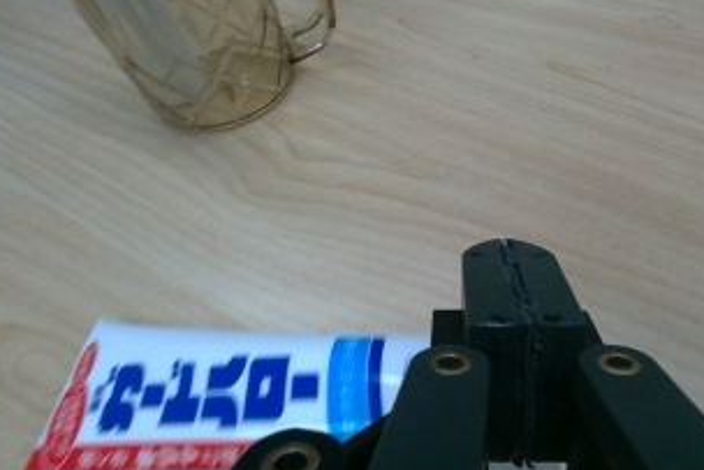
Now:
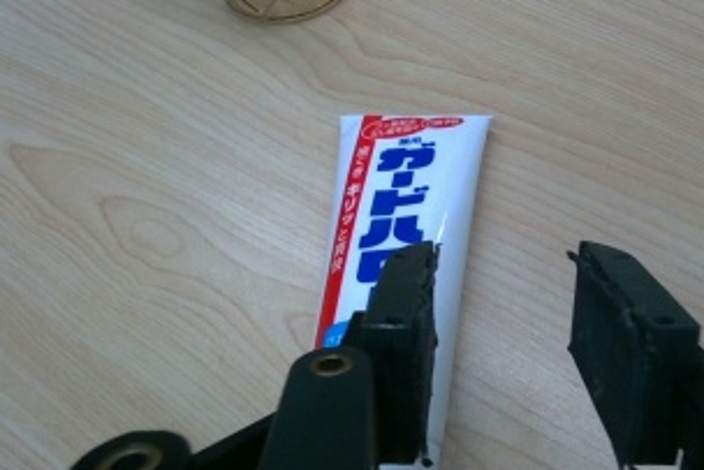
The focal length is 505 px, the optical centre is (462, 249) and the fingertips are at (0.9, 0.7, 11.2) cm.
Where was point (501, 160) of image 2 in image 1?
[432, 265]
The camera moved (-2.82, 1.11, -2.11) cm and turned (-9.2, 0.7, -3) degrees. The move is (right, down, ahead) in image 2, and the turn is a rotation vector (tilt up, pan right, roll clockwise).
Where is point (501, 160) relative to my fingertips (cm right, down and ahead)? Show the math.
Match in image 1: (432, 265)
Lens distortion: small
With the camera's turn undone = (432, 265) rotated by (9.2, -0.7, 3) degrees = (427, 182)
Shift in x = 427 − 501 = -74 px
Pixels from centre = 427 − 462 = -35 px
Depth = (focal length × move right − pixels from centre × move ahead) ÷ shift = (505 × (-2.82) − (-35) × (-2.11)) ÷ (-74) = (-1424.1 − 73.85) ÷ (-74) = -1497.95 ÷ (-74) = 20.2 cm
Right of the camera = (x − centre x) × depth ÷ focal length = (501 − 462) × 20.2 ÷ 505 = 1.6 cm
Down from the camera = (y − centre y) × depth ÷ focal length = (160 − 249) × 20.2 ÷ 505 = -3.6 cm
From the fingertips = (right, down, depth) − fingertips = (1.6, -3.6, 20.2) − (0.9, 0.7, 11.2) = (0.7, -4.3, 9.0) cm
Is that point where the fingertips would close? no
